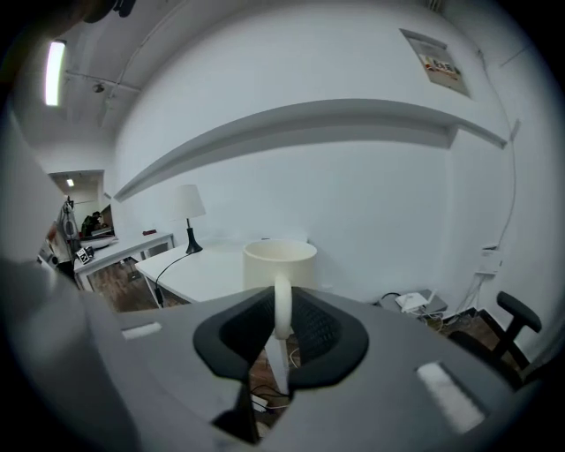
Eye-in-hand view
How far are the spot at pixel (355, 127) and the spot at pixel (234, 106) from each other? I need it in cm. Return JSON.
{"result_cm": 69}
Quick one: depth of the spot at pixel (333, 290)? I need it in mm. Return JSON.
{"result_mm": 793}
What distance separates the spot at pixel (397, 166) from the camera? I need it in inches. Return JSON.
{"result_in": 22}
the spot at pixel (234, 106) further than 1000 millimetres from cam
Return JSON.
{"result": false}
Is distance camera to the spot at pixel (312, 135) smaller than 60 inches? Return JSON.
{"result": true}
